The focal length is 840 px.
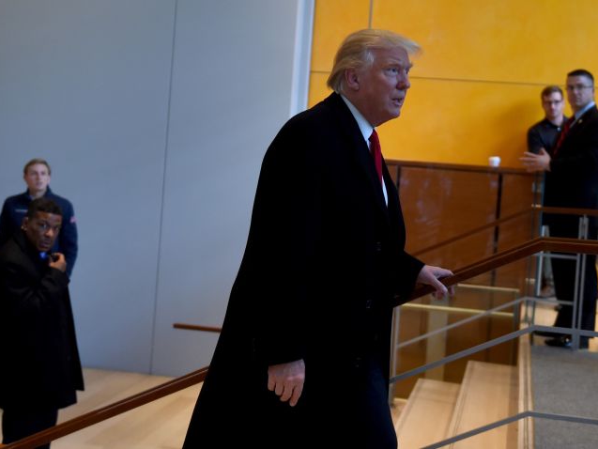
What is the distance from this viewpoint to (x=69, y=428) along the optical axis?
2.59 metres

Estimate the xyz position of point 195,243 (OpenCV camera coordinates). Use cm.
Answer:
(-76, 14, 621)

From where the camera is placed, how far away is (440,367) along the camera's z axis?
203 inches

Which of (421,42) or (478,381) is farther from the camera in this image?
(421,42)

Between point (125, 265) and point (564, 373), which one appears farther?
point (125, 265)

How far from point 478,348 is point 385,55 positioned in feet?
3.12

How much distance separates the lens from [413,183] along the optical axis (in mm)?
4910

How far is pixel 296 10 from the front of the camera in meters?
5.85

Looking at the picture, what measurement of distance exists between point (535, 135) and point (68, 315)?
2.96 metres

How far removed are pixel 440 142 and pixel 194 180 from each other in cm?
190

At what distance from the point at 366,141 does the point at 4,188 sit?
5133mm

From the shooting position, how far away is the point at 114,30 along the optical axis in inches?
246

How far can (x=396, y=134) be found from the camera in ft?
17.5

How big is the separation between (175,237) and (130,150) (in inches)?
28.7

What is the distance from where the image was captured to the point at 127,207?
631cm

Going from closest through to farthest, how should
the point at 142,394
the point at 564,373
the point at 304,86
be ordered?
the point at 142,394 → the point at 564,373 → the point at 304,86

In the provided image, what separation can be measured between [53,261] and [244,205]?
8.95 ft

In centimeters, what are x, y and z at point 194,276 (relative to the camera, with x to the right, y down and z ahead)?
(-77, 38, 622)

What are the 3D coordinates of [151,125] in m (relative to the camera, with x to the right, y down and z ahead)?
(-1.09, -0.73, 6.23)

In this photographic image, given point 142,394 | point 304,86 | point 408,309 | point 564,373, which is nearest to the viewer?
point 142,394

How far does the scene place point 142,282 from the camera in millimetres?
6333

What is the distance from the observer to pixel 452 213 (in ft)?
15.9

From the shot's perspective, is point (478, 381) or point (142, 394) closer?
point (142, 394)
